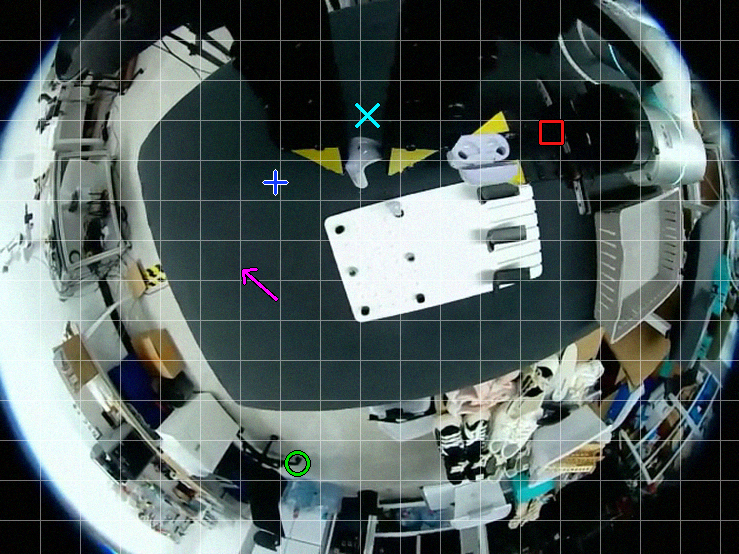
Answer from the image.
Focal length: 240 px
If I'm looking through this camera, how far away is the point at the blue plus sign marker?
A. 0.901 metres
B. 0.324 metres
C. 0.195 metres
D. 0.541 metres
B
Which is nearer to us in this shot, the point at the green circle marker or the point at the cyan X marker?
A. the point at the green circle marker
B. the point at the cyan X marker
B
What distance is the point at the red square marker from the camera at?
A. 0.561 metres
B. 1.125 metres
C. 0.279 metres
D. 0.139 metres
D
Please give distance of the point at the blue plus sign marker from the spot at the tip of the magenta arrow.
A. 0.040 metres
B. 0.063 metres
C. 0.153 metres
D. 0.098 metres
C
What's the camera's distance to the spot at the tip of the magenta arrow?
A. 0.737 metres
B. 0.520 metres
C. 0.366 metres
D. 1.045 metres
C
